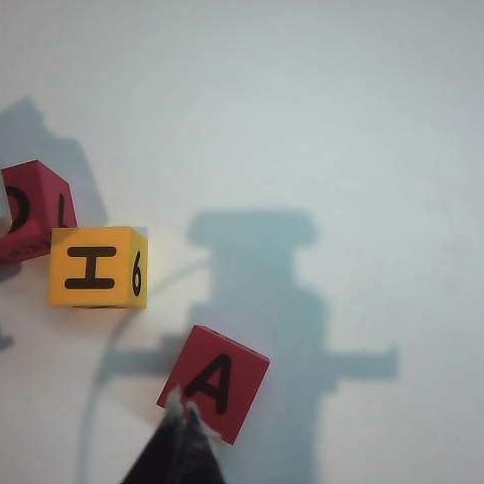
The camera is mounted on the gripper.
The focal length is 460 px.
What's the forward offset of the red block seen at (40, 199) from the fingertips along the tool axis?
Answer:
Approximately 7.9 in.
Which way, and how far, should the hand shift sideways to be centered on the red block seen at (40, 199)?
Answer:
It's 4.5 in left.
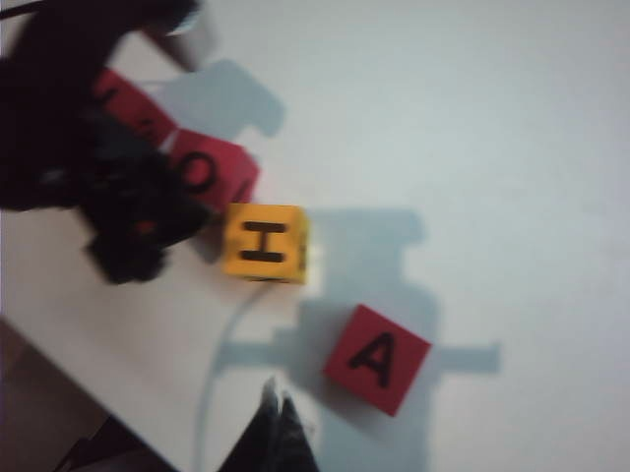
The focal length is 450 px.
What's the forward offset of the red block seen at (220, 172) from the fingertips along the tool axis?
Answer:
Approximately 8.8 in.
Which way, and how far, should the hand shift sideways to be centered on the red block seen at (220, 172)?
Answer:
It's 2.6 in left.
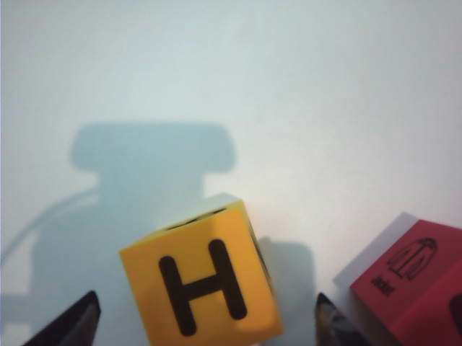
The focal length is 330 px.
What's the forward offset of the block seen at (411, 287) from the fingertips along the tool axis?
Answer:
Approximately 1.1 in.
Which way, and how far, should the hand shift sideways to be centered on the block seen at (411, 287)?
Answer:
It's 3.1 in right.
